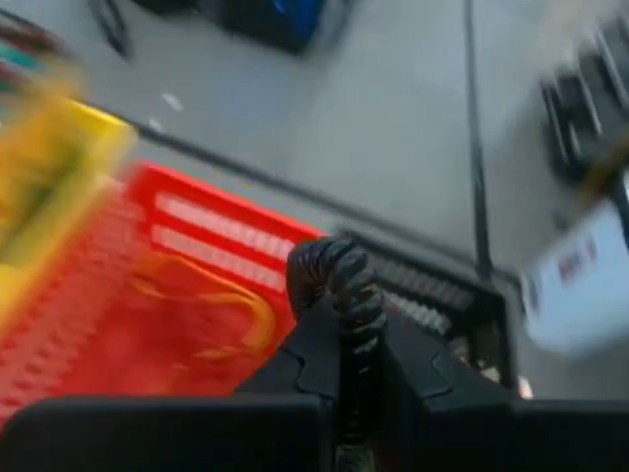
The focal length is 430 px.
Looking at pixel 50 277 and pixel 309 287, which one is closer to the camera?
pixel 309 287

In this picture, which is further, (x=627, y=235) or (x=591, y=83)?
(x=591, y=83)

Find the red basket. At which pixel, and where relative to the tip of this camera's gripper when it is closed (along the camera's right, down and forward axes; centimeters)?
[160,327], offset (-9.3, 3.0, 11.8)

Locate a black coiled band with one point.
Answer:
(341, 283)

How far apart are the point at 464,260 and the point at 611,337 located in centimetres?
56.0

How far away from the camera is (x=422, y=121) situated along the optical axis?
7.439 ft

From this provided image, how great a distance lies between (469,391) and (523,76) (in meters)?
3.552

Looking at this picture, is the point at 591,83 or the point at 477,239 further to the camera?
the point at 591,83

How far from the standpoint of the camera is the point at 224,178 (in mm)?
1592

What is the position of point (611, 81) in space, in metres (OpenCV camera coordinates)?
(1.567, -0.812, 2.218)

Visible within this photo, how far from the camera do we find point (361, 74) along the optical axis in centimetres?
235.7

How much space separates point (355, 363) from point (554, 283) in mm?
1718

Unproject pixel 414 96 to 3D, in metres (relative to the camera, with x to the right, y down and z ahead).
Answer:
(0.568, -0.790, 2.400)

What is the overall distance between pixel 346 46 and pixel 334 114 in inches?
26.92

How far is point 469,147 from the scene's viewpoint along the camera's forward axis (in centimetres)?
226.4

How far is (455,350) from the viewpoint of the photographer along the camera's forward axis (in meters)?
0.264

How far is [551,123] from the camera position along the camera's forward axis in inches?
102.26

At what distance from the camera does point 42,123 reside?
17.4cm

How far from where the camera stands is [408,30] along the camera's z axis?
289.7cm
